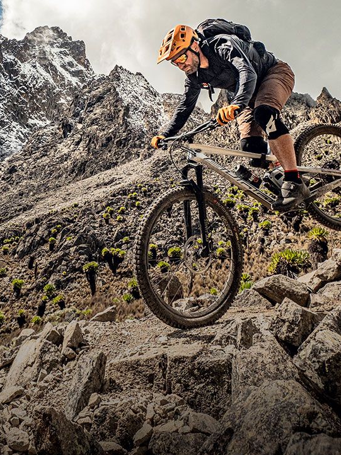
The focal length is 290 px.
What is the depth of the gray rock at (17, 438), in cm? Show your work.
Endpoints: (17, 428), (17, 451)
True size: about 21.2 cm
Apparent size = 451 - 428 = 23 px
Distance = focal length * true size / apparent size = 290 * 21.2 / 23 = 267.3 cm
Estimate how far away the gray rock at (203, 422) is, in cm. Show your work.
Endpoints: (187, 420), (218, 426)
True size: about 25.8 cm
Apparent size = sqrt((218 - 187)^2 + (426 - 420)^2) = 32 px
Distance = focal length * true size / apparent size = 290 * 25.8 / 32 = 233.8 cm
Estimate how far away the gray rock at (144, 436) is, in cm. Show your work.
Endpoints: (152, 427), (134, 446)
True size: about 21.2 cm
Apparent size = sqrt((152 - 134)^2 + (446 - 427)^2) = 26 px
Distance = focal length * true size / apparent size = 290 * 21.2 / 26 = 236.5 cm
